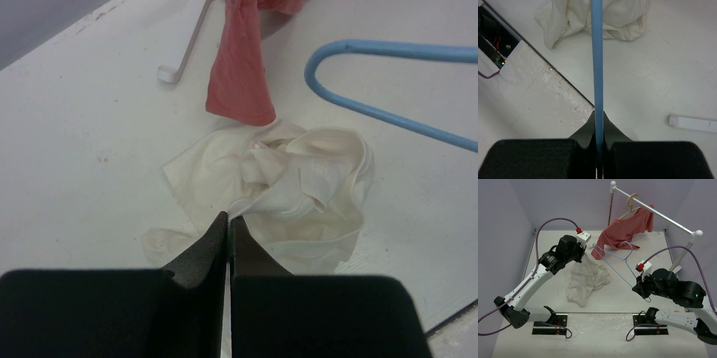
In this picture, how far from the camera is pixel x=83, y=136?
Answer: Roughly 46.8 cm from the viewpoint.
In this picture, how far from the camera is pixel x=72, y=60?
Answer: Roughly 48.7 cm from the viewpoint.
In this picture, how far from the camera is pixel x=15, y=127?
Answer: Roughly 48.0 cm from the viewpoint.
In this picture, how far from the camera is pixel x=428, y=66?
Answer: Roughly 43.7 cm from the viewpoint.
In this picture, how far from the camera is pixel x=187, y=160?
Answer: Roughly 44.2 cm from the viewpoint.
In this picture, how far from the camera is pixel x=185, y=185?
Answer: Roughly 44.2 cm from the viewpoint.
